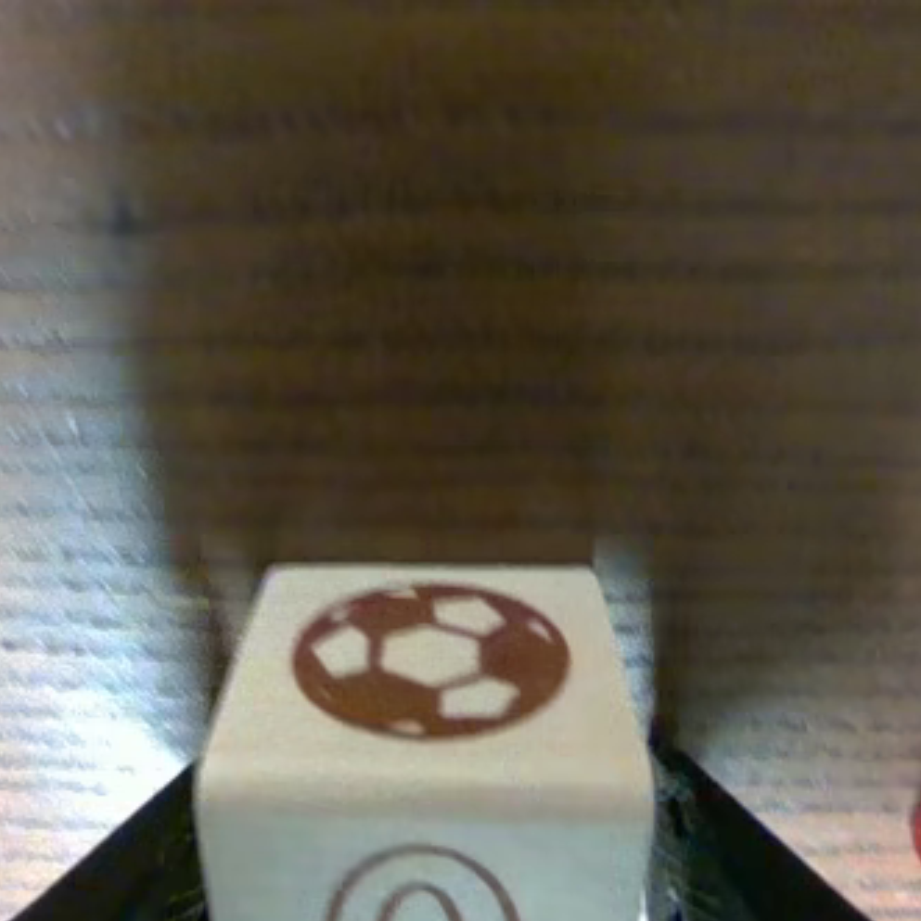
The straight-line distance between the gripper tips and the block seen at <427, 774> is 0.039 meters.
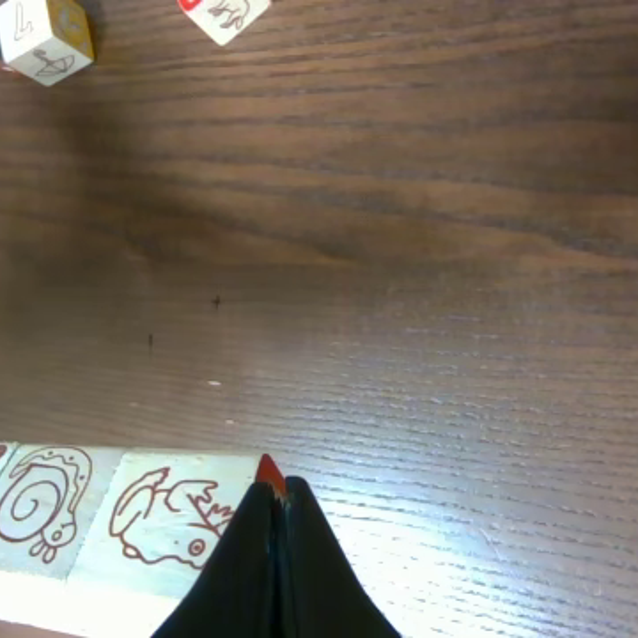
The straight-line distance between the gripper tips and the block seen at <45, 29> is 0.247 meters.
